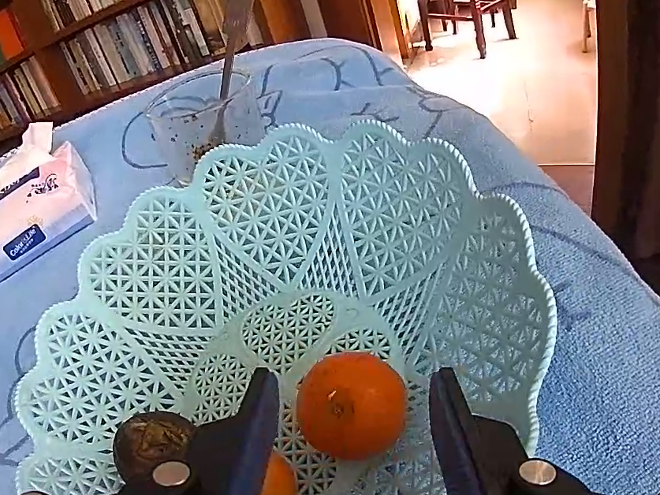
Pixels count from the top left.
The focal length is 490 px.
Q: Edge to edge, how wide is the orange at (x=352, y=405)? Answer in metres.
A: 0.038 m
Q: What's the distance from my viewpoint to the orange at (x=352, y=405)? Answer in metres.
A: 0.149 m
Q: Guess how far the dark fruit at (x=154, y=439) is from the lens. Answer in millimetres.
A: 168 mm
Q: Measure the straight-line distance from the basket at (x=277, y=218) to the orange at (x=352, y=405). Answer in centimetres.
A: 11.7 cm
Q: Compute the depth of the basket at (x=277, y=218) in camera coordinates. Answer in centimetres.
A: 23.8 cm
